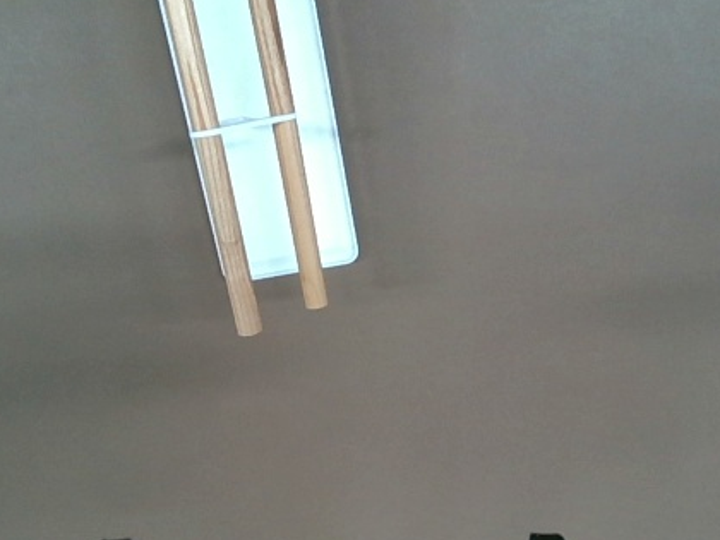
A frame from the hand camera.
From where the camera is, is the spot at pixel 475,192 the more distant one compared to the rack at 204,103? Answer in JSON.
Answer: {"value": true}
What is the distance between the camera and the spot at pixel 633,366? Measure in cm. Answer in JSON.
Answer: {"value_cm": 55.6}
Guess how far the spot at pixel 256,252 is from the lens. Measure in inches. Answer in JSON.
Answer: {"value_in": 20.0}
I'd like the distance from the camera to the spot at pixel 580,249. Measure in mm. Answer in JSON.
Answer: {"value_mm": 528}
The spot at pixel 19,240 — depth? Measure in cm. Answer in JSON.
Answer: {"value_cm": 50.6}
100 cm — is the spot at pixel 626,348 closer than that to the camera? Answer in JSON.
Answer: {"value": true}
